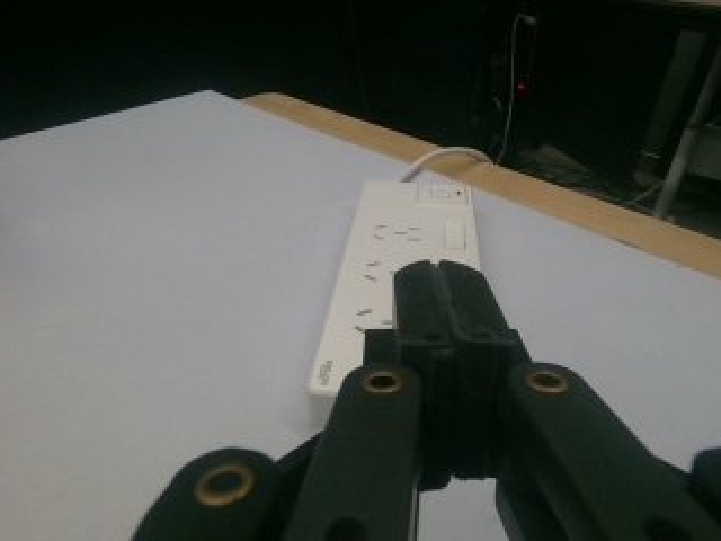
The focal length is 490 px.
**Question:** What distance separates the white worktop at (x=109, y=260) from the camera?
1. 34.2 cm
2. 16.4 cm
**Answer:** 1

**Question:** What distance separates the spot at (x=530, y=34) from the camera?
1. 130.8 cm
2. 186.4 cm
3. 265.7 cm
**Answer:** 2

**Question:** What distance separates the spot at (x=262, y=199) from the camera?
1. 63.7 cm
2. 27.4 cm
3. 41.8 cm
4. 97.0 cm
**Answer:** 3

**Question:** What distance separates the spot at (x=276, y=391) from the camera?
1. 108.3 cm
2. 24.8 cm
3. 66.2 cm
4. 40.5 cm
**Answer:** 2

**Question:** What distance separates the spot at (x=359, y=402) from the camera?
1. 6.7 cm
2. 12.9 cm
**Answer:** 1

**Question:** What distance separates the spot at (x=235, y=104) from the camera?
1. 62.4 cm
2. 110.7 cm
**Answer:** 1

